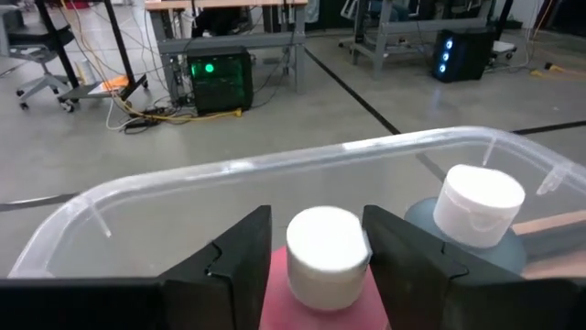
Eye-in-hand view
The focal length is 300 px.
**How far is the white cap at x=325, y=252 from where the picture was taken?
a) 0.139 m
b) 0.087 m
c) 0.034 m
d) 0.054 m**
b

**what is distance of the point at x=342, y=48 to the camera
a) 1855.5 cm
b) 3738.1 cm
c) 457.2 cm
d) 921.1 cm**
c

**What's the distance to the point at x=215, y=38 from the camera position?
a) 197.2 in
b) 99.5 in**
b

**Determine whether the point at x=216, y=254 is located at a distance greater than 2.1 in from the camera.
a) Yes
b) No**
a

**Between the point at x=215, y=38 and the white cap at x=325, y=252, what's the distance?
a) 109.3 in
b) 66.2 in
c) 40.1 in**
a

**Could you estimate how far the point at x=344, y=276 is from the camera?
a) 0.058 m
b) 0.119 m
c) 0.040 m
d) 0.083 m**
d

